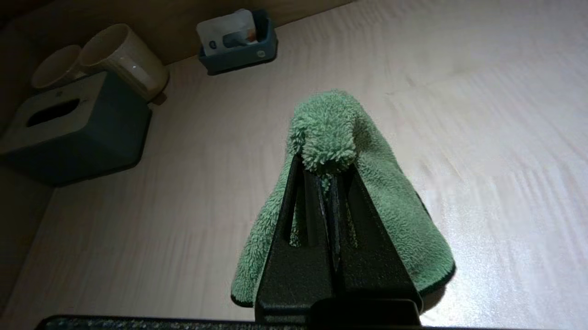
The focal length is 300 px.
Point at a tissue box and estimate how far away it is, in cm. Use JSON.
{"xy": [74, 136], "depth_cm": 36.0}
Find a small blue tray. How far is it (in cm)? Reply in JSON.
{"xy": [256, 54], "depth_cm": 44.2}
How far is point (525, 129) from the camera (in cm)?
28.5
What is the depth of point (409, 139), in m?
0.318
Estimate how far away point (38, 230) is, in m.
0.424
